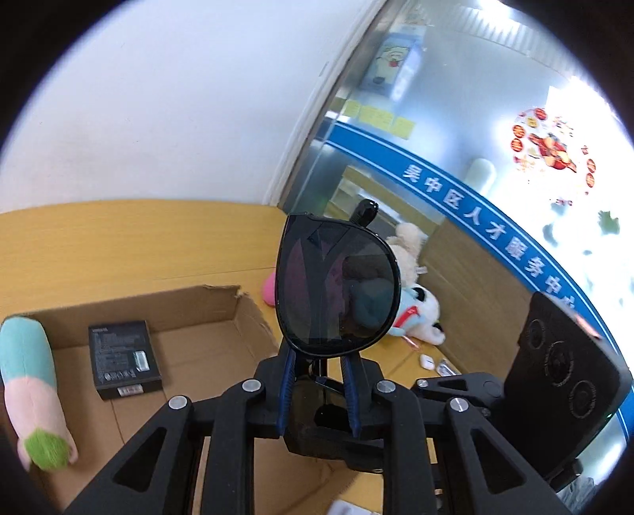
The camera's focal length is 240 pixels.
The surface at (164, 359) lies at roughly 299mm from the camera.
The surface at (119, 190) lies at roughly 525mm from the camera.
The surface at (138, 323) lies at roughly 278mm from the camera.
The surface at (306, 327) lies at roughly 91mm from the camera.
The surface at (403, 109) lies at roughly 652mm from the camera.
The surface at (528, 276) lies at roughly 476mm from the camera.
